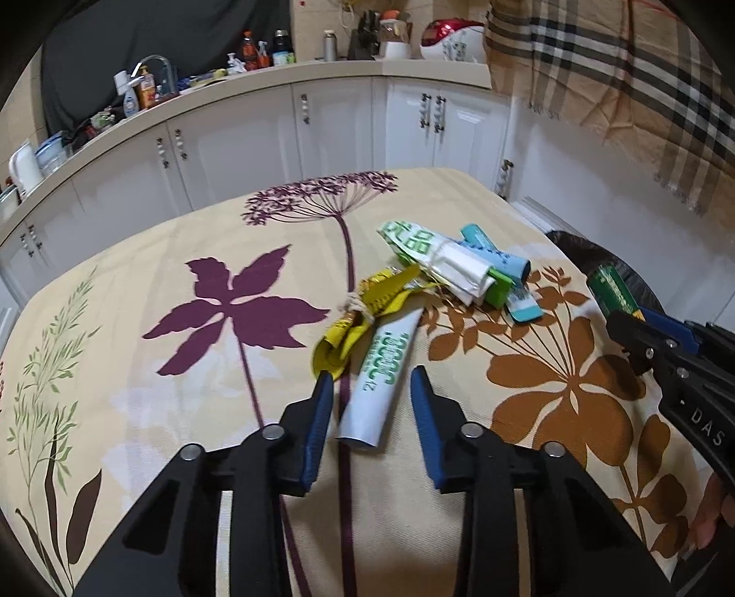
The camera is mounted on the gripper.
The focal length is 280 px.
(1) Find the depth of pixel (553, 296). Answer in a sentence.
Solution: Measured from the camera, pixel (553, 296) is 0.170 meters away.
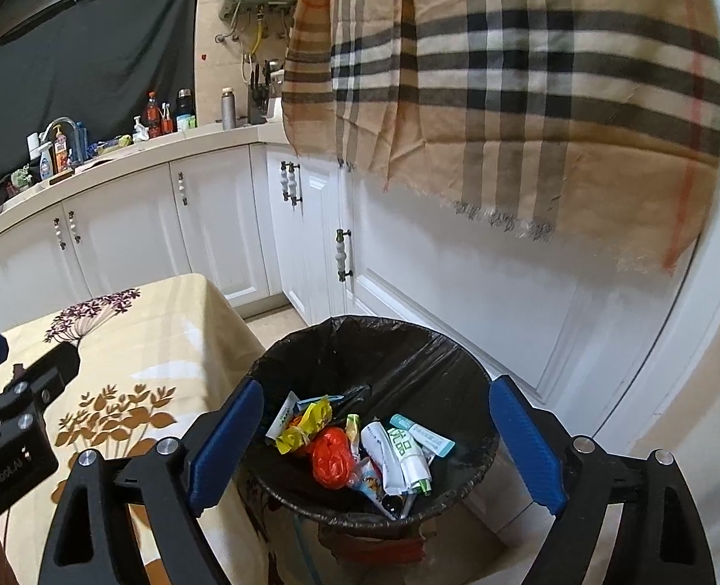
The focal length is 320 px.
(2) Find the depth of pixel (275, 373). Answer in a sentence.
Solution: Measured from the camera, pixel (275, 373) is 0.368 meters away.
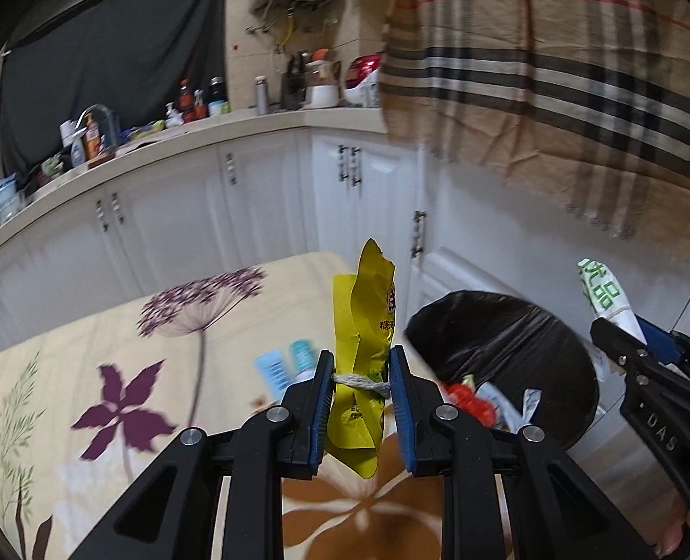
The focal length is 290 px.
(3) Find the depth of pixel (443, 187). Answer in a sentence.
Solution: Measured from the camera, pixel (443, 187) is 0.549 meters away.
